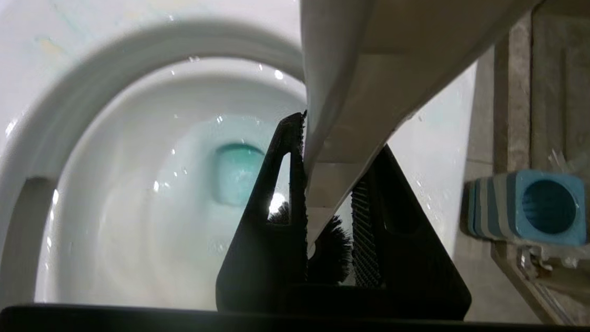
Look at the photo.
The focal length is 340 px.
### Give me the depth of the blue-topped brush holder.
(A) 93.6 centimeters (B) 48.8 centimeters
(B) 48.8 centimeters

### How wide is the blue-topped brush holder, for grasping purposes?
(A) 46.3 centimeters (B) 100.0 centimeters (C) 21.5 centimeters (D) 9.9 centimeters
(D) 9.9 centimeters

